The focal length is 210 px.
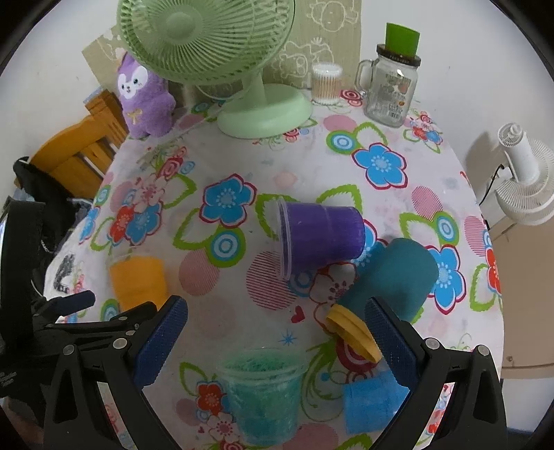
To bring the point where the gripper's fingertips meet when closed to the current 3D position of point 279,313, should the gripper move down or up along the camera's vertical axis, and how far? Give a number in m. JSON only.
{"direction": "down", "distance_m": 0.041}

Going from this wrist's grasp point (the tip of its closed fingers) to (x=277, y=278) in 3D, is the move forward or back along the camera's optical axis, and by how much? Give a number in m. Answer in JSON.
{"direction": "forward", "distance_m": 0.092}

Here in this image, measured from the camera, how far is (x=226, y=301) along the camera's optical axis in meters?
0.217

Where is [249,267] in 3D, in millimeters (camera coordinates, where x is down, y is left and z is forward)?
(33, 28, 230)

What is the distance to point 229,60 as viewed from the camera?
0.170m

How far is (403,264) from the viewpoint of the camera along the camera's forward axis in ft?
0.526

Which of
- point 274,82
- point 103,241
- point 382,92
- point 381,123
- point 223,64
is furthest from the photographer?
point 274,82

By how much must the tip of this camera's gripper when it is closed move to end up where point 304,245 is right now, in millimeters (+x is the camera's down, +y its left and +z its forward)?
(-30, -21, 36)

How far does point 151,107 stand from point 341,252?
16.59 inches

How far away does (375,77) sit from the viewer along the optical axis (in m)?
0.240

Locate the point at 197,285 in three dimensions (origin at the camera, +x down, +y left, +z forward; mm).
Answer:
(56, 88, 228)

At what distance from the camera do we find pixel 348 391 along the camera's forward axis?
0.138 m

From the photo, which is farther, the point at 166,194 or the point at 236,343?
the point at 166,194

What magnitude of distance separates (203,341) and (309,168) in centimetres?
25.1

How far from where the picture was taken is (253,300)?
0.214 meters

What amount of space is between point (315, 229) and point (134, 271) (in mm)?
181

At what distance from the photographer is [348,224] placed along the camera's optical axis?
178 millimetres

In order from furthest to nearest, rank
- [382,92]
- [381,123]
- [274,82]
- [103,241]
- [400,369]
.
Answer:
[274,82], [381,123], [103,241], [382,92], [400,369]

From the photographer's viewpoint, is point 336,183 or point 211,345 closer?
point 211,345

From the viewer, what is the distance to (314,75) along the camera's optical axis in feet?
0.965

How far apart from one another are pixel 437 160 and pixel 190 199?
395mm

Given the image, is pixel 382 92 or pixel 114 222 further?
pixel 114 222

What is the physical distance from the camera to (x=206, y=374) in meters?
0.185

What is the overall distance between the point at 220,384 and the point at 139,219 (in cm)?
25.8

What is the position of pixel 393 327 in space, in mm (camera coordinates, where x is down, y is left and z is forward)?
(40, -52, 78)

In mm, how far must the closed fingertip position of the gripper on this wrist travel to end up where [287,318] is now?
87

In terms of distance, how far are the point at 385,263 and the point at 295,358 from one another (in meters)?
0.124
